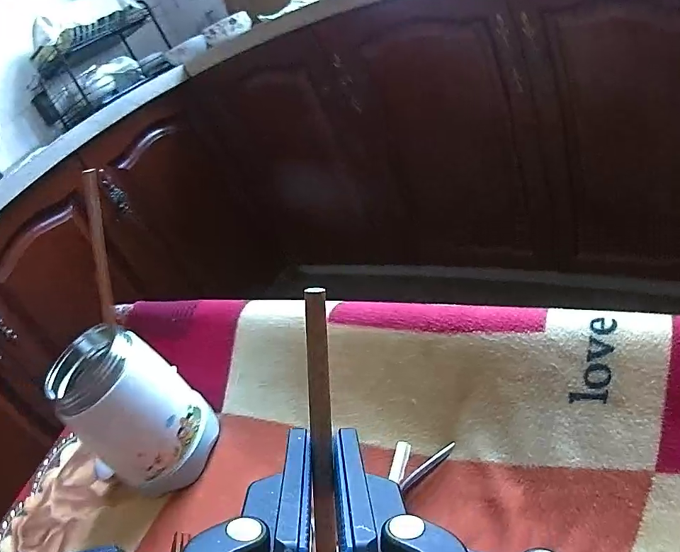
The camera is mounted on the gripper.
The distance of the long brown wooden chopstick seen at (317,382) from the point at (6,305) is about 86.5 cm.
The distance of the point at (212,8) from the point at (283,296) is about 117.6 cm.
The distance of the point at (248,335) from the point at (499,468) is about 23.4 cm.
The distance of the point at (39,440) from the point at (490,429) is about 90.9 cm.
